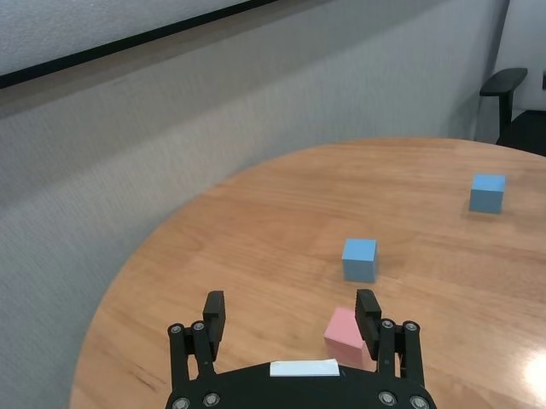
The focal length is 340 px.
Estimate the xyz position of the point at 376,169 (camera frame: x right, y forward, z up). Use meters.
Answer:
(0.159, 0.493, 0.057)

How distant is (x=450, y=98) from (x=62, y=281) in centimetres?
117.2

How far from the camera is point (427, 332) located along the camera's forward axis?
268mm

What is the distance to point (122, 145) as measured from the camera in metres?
0.46

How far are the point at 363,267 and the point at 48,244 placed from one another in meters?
0.39

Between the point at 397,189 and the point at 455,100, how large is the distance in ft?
2.88

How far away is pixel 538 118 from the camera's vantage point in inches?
44.00

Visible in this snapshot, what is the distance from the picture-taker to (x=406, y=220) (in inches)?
15.17

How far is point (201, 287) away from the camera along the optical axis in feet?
1.23

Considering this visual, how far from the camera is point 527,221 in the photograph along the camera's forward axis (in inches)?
13.38

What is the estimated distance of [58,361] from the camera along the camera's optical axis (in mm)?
481

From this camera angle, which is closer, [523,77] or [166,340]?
[166,340]

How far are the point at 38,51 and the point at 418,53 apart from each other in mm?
866

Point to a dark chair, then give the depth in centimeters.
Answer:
(503, 82), 104.0 centimeters

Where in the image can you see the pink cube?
[346, 334]

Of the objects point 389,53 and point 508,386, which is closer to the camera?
point 508,386

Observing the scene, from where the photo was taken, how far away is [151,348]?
32.0 cm

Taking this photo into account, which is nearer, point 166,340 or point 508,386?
point 508,386

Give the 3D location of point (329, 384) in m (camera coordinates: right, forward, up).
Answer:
(0.018, 0.100, -0.053)
